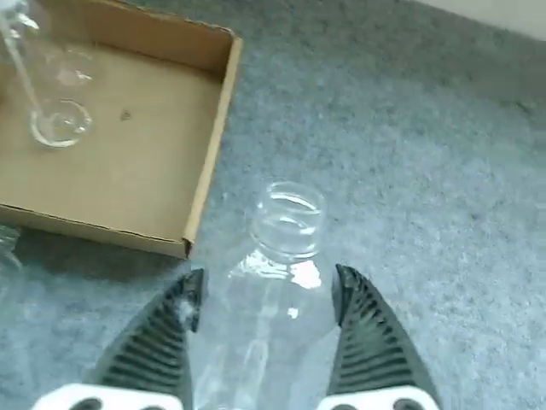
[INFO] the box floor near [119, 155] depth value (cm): 26.0
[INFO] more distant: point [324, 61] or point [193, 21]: point [324, 61]
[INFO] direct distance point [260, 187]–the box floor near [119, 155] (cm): 9.7
